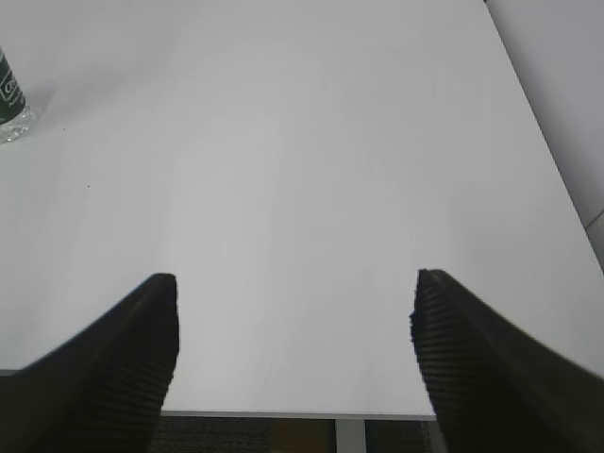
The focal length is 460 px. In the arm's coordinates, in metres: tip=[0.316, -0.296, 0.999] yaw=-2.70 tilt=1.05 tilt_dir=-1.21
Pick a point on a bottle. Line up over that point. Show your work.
Bottle: pixel (8, 103)
Spot straight below the gripper: (247, 450)
Gap right in the picture ≈ -0.226 m
Gap up in the picture ≈ 0.277 m
Picture right, in the arm's axes = (cos(yaw), sin(yaw)) = (cos(-2.70), sin(-2.70)) = (-0.904, -0.427)
Picture up, in the arm's axes = (-sin(yaw), cos(yaw)) = (0.427, -0.904)
Move = gap right × picture right + gap up × picture up = -0.226 × (-0.904, -0.427) + 0.277 × (0.427, -0.904) = (0.323, -0.154) m
Target = tip + move = (0.316, -0.296) + (0.323, -0.154) = (0.639, -0.450) m
Length of the move = √(0.323² + (-0.154)²) = 0.358 m
Lined up before moving (within 0.02 m)? 0.358 ≥ 0.02, so no
